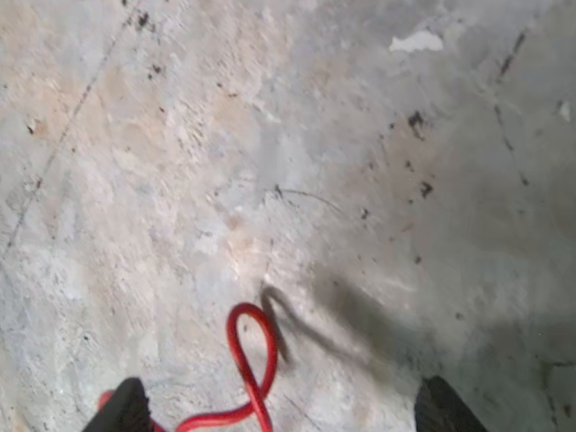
- Tell me the distance from the viewpoint to point x=122, y=424.
- 8.3 centimetres
- How far off is point x=60, y=234 from whoever took this picture?
- 17.6 centimetres
- Depth of point x=542, y=380 from the viewer?
- 10.2 centimetres
- Check: point x=205, y=308 nearer than 7.2 centimetres to camera? (Y/N)
- N
- What's the distance to point x=67, y=139 from the camera position?
- 16.5 centimetres
- Can you tell how far point x=26, y=321 is from the camera?
- 19.5 centimetres
- How far do you reckon point x=542, y=380 is from point x=26, y=321?
- 18.2 centimetres
- Guess how far point x=515, y=298 is from the lens.
- 10.1 centimetres
